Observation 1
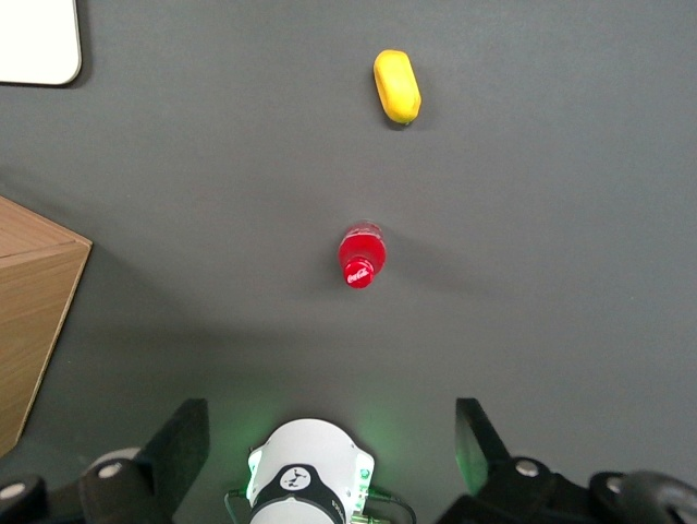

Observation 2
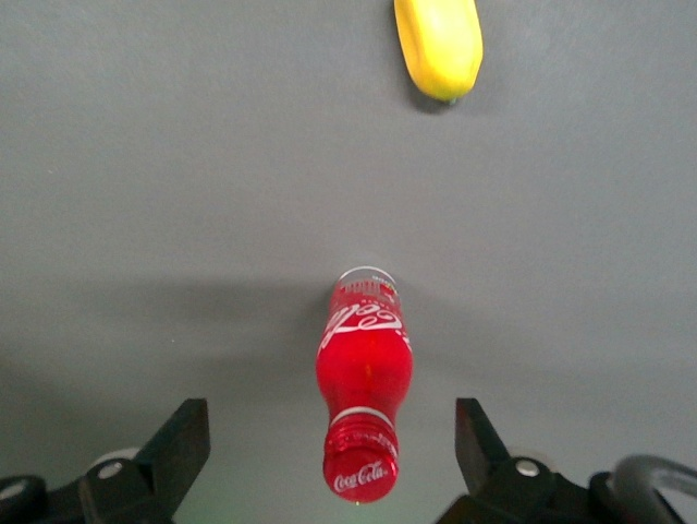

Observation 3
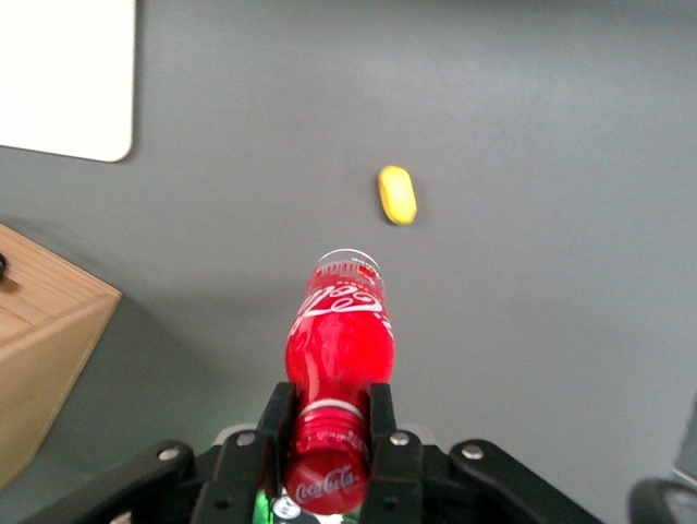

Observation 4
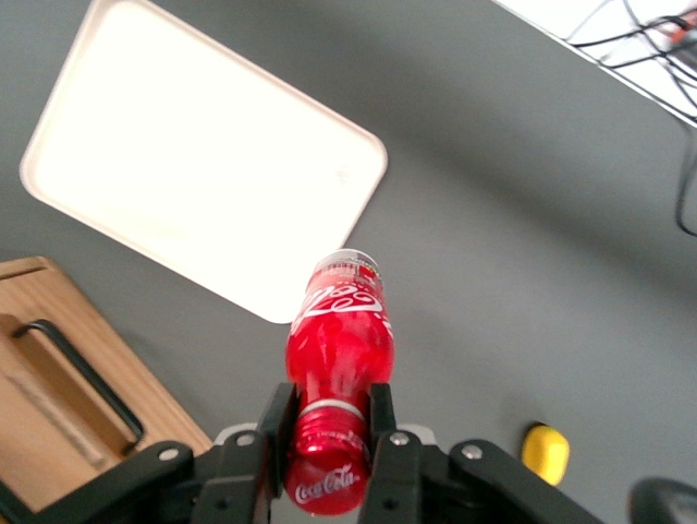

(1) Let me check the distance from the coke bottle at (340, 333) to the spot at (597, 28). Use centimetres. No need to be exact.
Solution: 56 cm.
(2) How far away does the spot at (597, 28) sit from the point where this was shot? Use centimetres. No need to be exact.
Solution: 51 cm.
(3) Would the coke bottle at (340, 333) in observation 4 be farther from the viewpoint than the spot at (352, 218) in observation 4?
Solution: No.
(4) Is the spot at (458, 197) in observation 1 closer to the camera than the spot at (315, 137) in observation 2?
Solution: No.
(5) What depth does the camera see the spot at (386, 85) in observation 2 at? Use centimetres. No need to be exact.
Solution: 29 cm.
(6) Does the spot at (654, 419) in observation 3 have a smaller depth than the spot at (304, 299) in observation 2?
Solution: No.
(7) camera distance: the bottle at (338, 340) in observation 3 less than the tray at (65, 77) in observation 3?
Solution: Yes.
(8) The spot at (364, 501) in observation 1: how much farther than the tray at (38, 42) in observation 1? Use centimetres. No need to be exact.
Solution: 14 cm.
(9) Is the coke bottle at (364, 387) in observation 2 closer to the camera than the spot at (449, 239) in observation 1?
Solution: Yes.
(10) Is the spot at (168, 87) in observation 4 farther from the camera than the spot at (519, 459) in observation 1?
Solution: Yes.
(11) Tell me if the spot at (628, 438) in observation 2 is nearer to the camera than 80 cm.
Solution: Yes.
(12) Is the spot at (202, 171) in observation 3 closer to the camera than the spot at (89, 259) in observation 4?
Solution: No.
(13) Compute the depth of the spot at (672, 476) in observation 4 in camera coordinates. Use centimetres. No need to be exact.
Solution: 62 cm.
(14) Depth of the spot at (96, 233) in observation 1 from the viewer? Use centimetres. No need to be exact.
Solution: 57 cm.
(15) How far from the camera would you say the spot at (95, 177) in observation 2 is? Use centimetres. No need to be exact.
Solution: 31 cm.
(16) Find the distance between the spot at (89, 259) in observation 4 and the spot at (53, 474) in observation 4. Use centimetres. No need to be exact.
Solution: 27 cm.
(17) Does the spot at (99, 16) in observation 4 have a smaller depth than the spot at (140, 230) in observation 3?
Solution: Yes.
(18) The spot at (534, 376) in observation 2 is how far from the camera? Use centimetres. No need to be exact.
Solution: 34 cm.
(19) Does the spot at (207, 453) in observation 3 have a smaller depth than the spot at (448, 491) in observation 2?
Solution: Yes.
